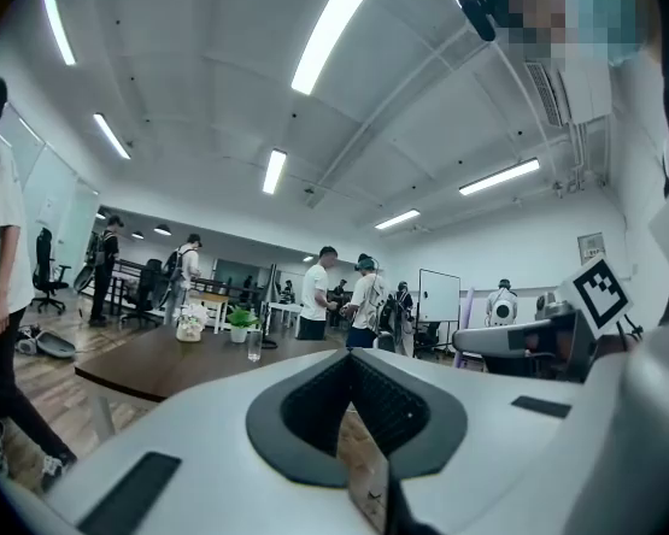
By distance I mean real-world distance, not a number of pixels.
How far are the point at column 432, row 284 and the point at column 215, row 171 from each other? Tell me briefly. Roughly 5.33 metres.
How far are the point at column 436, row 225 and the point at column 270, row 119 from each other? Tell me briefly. Roughly 4.11 metres.
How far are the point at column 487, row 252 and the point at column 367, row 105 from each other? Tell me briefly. Roughly 3.50 metres.
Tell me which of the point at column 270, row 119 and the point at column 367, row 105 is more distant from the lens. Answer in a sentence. The point at column 270, row 119 sits farther back.
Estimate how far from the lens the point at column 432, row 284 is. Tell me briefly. About 2.89 metres.
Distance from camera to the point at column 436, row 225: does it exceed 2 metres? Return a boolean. True
